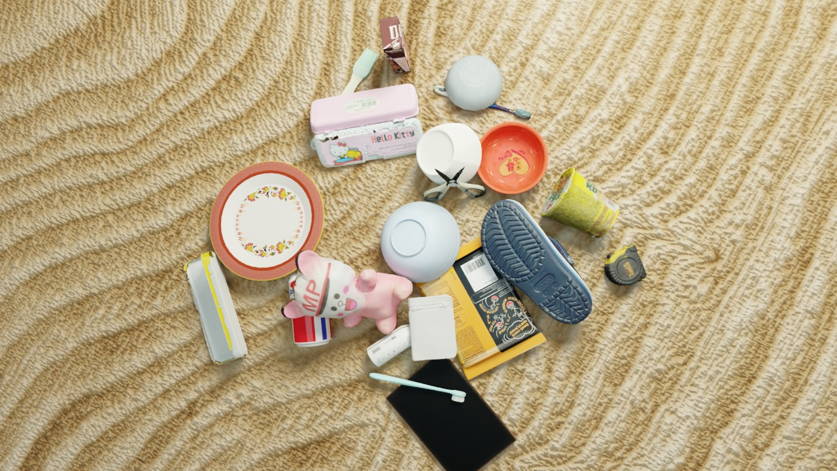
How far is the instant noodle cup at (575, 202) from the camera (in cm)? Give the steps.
Opposite edges: (552, 188), (614, 222)
Actual span ≈ 12.4 cm
Span in pixels = sqrt((614 - 552)^2 + (222 - 188)^2) = 71 px
Focal length ≈ 600 px
Distance from the camera = focal length * actual span / span in pixels = 600 * 12.4 / 71 = 104.8 cm
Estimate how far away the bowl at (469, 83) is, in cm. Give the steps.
Opposite edges: (444, 85), (502, 85)
Actual span ≈ 10.6 cm
Span in pixels = 502 - 444 = 58 px
Distance from the camera = focal length * actual span / span in pixels = 600 * 10.6 / 58 = 109.7 cm
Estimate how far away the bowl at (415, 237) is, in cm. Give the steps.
Opposite edges: (420, 201), (420, 282)
Actual span ≈ 14.6 cm
Span in pixels = 282 - 201 = 81 px
Distance from the camera = focal length * actual span / span in pixels = 600 * 14.6 / 81 = 108.1 cm
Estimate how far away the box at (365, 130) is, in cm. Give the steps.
Opposite edges: (311, 142), (420, 123)
Actual span ≈ 20.7 cm
Span in pixels = sqrt((420 - 311)^2 + (142 - 123)^2) = 111 px
Distance from the camera = focal length * actual span / span in pixels = 600 * 20.7 / 111 = 111.9 cm
